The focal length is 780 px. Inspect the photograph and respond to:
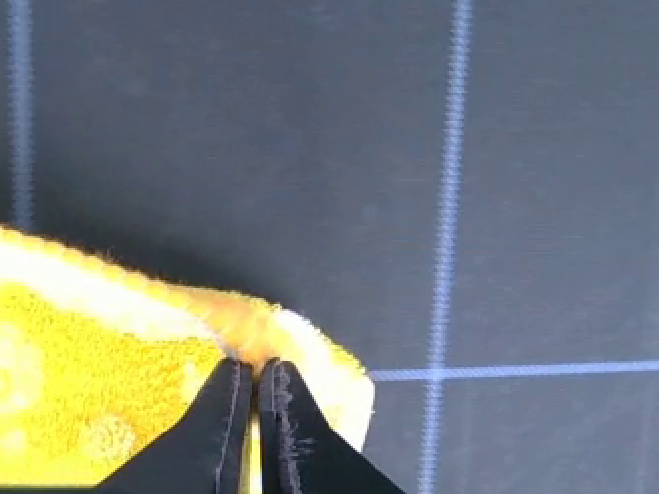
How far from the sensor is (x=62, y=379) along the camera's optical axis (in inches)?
6.57

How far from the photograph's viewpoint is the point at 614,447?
9.02 inches

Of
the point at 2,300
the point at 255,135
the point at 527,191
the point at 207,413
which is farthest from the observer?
the point at 527,191

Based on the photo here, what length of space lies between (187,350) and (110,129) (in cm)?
5.4

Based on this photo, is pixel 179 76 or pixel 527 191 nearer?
pixel 179 76

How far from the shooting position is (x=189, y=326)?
16.1 centimetres

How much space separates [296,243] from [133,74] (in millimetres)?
56

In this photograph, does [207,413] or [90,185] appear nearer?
[207,413]

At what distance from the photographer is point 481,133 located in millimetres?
203

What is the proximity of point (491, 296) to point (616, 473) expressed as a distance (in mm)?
70

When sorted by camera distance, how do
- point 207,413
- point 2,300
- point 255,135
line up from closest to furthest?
point 207,413 < point 2,300 < point 255,135

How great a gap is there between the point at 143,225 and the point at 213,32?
0.047 metres

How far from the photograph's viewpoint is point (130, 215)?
0.180m

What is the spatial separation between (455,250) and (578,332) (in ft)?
0.147

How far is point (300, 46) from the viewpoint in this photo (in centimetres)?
18.7

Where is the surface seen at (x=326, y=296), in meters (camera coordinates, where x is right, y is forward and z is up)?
(-0.001, 0.197, -0.013)

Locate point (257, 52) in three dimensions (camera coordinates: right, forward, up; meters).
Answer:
(-0.017, 0.184, 0.046)

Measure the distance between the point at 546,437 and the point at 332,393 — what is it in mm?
81

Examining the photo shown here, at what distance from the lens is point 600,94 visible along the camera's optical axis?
0.211m

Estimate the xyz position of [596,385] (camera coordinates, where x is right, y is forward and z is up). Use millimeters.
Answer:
(75, 224, -40)

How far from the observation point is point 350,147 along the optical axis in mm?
194

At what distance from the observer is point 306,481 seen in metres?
0.084

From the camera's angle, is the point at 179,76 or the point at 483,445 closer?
the point at 179,76
